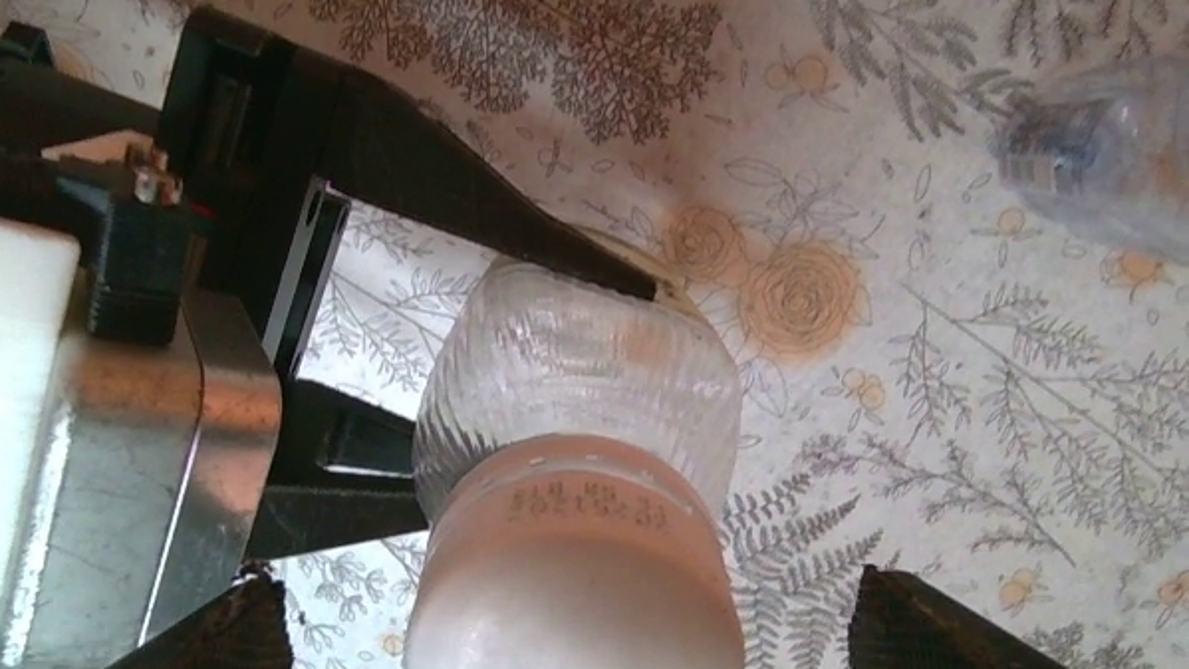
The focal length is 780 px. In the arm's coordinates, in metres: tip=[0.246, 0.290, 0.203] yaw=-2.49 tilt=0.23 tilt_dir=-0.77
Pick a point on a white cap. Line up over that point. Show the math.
White cap: at (574, 666)
Going straight down, the gripper lands at: (572, 615)
Error right in the picture ≈ 0.001 m
Error up in the picture ≈ -0.001 m
Picture right, in the arm's axes = (cos(yaw), sin(yaw)) = (cos(-2.49), sin(-2.49)) = (-0.795, -0.606)
Picture up, in the arm's axes = (-sin(yaw), cos(yaw)) = (0.606, -0.795)
Move = error right * picture right + error up * picture up = 0.001 * (-0.795, -0.606) + (-0.001) * (0.606, -0.795) = (-0.001, 0.000) m
Target = tip + move = (0.246, 0.290) + (-0.001, 0.000) = (0.245, 0.290) m
Length of the move = sqrt((-0.001)^2 + 0.000^2) = 0.001 m
Already lined up (within 0.02 m)? 0.001 < 0.02, so yes
